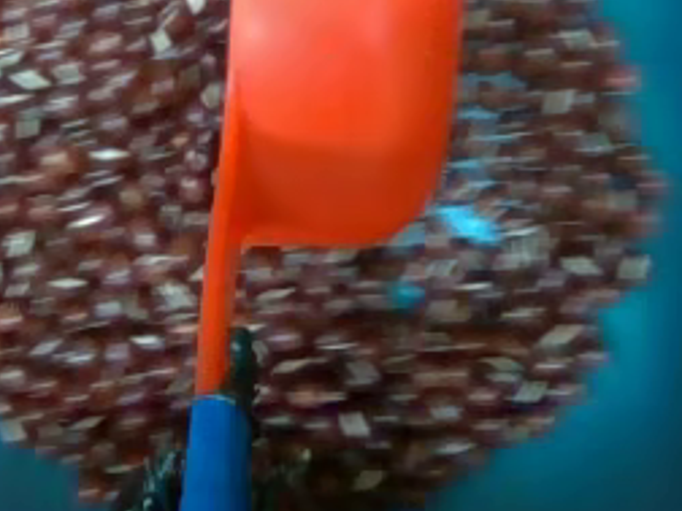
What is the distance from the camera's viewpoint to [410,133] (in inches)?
4.55

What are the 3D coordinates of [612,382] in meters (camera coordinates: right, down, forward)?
(0.047, 0.022, 0.163)

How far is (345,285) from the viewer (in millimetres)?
166

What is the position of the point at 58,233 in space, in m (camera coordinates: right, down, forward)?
(-0.053, -0.004, 0.160)

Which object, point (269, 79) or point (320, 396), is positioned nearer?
point (269, 79)

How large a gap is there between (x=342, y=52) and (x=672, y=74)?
7.3cm

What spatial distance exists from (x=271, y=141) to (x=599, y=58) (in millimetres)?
77

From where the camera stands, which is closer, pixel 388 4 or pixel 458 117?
pixel 388 4

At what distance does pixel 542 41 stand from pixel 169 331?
86 mm

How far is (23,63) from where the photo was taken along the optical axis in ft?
0.520

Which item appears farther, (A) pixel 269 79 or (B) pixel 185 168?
(B) pixel 185 168

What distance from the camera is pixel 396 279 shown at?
0.167 m

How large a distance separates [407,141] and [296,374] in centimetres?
6.3

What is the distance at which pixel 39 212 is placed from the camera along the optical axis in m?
0.159

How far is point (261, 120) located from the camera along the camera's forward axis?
0.111m

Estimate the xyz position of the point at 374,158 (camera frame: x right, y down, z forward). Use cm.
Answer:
(0.4, -1.3, 11.6)

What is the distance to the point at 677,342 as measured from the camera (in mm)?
156

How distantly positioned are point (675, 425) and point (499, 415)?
1.18 inches

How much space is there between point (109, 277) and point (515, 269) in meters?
0.075

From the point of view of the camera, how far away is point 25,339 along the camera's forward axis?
16.0 centimetres

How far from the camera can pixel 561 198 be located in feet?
0.535
